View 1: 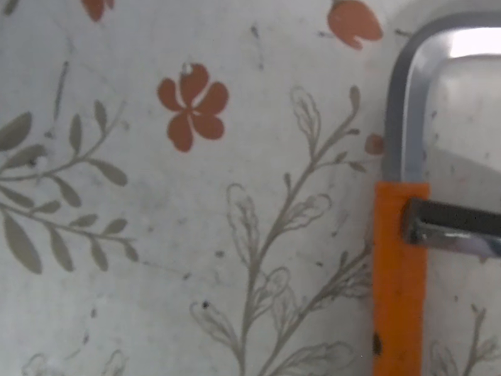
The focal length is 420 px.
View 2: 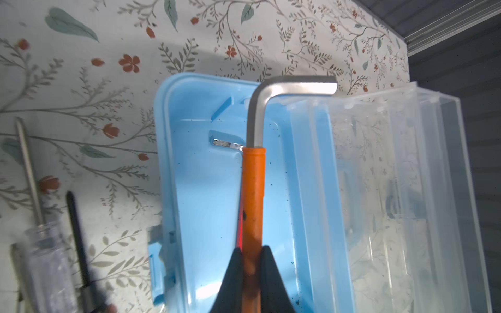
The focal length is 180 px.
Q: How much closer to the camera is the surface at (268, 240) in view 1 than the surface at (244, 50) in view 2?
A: 4.8 inches.
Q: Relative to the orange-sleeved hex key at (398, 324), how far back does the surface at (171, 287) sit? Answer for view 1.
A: About 1.1 inches.
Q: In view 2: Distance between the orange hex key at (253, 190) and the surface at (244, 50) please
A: About 7.6 inches.
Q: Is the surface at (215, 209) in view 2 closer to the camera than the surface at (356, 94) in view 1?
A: No.
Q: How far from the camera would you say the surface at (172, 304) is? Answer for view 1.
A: About 4.3 inches.
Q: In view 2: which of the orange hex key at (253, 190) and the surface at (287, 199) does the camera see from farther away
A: The surface at (287, 199).
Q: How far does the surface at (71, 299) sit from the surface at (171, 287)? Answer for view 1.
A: About 1.0 inches.
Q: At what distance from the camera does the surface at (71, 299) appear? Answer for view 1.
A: About 4.6 inches.
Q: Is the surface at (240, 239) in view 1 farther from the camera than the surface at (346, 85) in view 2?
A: No.
